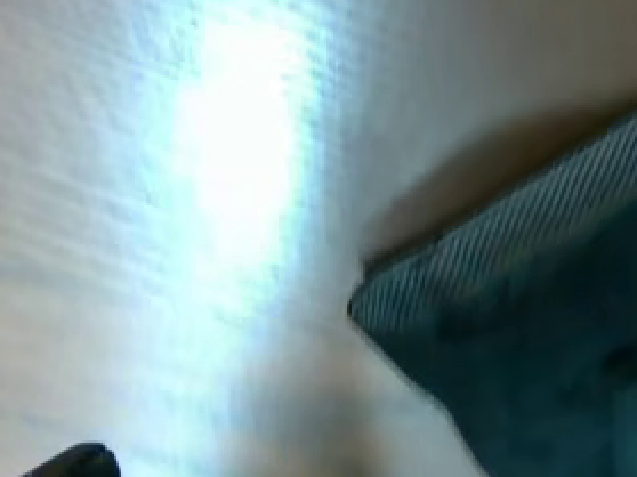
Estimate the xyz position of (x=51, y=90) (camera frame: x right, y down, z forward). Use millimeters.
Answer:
(-60, -34, 179)

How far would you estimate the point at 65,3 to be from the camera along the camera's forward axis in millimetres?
165

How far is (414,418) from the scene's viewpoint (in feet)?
0.783

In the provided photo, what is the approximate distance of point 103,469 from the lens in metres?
0.099

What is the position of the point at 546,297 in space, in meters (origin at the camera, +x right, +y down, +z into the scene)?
(0.058, 0.015, 0.181)

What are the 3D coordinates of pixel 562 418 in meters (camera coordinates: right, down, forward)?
(0.067, 0.050, 0.197)

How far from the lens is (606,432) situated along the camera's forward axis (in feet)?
0.656

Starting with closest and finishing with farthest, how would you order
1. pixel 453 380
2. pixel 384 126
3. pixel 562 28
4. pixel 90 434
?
pixel 562 28 < pixel 384 126 < pixel 453 380 < pixel 90 434

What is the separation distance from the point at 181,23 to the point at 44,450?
0.165m

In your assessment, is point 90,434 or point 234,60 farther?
point 90,434

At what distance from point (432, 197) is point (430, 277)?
2.1cm

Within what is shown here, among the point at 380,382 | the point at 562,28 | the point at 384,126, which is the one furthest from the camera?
the point at 380,382

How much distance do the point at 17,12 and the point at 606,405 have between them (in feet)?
0.561

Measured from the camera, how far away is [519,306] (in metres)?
0.184

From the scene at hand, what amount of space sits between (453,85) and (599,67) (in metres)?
0.033

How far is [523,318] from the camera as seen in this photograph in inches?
7.27

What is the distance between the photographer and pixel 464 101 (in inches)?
6.60

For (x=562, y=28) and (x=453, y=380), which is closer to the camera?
(x=562, y=28)

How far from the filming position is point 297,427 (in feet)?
0.808

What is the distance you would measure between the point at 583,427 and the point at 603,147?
0.082 metres

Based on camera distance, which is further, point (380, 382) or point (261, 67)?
point (380, 382)

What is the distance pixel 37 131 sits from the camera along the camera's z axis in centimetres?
18.6

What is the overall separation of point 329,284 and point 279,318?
2.0 centimetres
